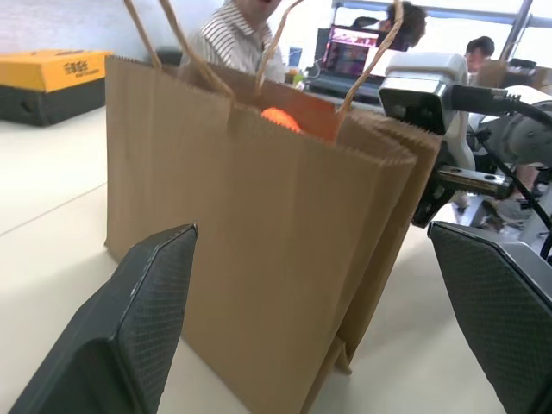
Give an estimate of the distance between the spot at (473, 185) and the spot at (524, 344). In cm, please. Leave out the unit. 19.8
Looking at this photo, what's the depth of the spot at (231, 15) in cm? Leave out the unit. 87.4
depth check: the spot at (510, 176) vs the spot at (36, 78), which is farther spot at (36, 78)
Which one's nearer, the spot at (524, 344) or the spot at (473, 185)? spot at (524, 344)
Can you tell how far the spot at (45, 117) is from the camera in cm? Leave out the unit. 55.6
